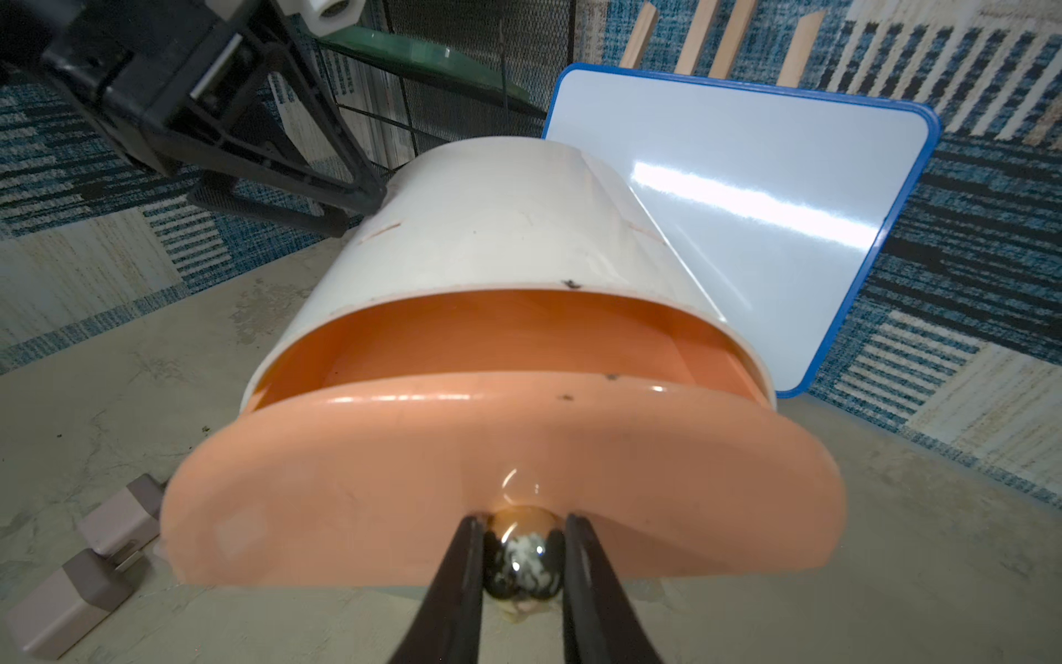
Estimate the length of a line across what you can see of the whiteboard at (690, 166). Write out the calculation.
True size ≈ 30.6 cm
Endpoints: (553, 95), (872, 261)
Size in the image = √((872 − 553)² + (261 − 95)²) = 360 px
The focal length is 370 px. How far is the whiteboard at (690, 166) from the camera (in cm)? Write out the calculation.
Distance = focal length × true size ÷ size in the image = 370 × 30.6 ÷ 360 = 31.4 cm
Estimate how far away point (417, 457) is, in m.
0.087
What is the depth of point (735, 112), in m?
0.304
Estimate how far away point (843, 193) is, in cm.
27.7
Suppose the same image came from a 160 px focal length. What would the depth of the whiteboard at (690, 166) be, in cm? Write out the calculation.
Distance = focal length × true size ÷ size in the image = 160 × 30.6 ÷ 360 = 13.6 cm
